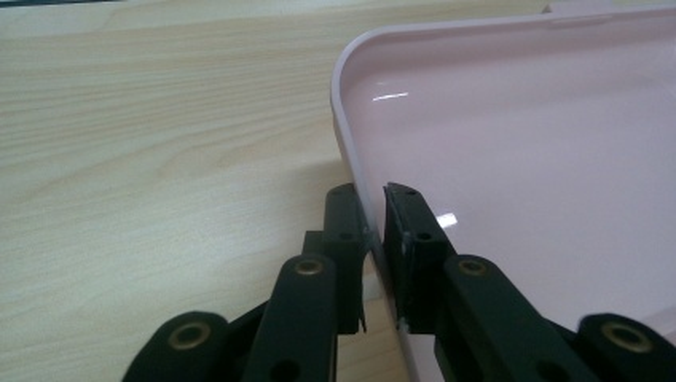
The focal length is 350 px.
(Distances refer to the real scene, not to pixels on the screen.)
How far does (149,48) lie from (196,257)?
0.130 metres

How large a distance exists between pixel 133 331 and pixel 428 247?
0.172m

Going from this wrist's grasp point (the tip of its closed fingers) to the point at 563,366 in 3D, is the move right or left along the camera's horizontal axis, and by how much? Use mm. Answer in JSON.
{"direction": "right", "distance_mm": 22}

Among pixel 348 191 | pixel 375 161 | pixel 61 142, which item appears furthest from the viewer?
pixel 61 142

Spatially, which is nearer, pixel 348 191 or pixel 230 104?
pixel 348 191

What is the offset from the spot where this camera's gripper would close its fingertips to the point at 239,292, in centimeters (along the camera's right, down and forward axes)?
(-6.4, 4.8, 7.8)

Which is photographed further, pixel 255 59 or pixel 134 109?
pixel 255 59

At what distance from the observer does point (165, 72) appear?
0.207 meters

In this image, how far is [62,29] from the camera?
0.201 meters

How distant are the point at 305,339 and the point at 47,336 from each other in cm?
18.8

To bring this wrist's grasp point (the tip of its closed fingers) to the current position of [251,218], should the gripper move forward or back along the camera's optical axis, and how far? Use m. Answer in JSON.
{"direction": "forward", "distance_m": 0.087}

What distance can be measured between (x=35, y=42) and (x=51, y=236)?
11.3cm

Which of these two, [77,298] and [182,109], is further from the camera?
[182,109]

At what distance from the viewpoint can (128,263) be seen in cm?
18.3

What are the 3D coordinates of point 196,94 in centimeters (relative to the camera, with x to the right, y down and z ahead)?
(-8.5, -5.9, 20.8)

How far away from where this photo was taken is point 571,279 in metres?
0.168

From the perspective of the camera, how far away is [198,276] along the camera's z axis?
189 mm

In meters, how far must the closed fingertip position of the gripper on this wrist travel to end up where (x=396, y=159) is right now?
0.065

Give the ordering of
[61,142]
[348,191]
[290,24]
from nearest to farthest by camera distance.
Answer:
1. [348,191]
2. [61,142]
3. [290,24]

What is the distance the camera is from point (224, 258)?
193mm

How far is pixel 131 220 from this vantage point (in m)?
0.188

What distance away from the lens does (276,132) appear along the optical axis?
213 millimetres

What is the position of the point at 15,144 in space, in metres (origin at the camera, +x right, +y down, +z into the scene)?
(-0.173, -0.025, 0.184)

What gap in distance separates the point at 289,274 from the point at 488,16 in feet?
0.905

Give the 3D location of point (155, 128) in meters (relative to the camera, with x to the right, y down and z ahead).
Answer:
(-0.106, -0.037, 0.200)

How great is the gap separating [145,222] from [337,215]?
0.145 m

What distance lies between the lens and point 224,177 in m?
0.202
